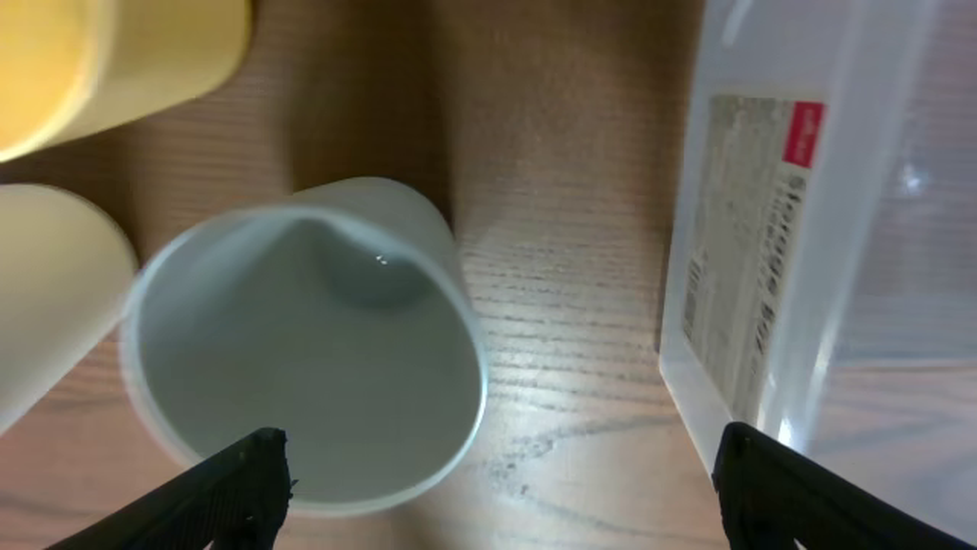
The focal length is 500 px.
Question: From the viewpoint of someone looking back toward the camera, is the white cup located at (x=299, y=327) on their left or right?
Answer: right

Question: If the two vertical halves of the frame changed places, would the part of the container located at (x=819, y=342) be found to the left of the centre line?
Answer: yes

